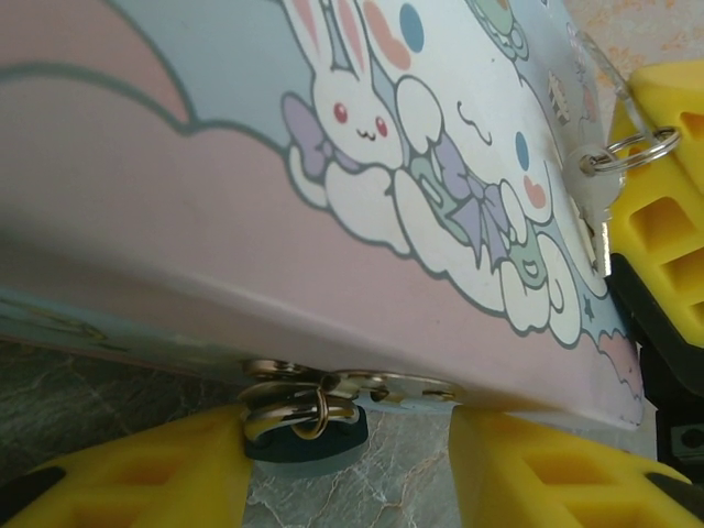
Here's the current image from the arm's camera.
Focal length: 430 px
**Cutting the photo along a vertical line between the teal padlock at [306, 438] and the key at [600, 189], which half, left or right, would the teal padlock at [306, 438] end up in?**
Left.

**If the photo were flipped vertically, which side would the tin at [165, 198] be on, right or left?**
Left.

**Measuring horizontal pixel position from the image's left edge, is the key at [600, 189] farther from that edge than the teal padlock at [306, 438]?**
Yes.

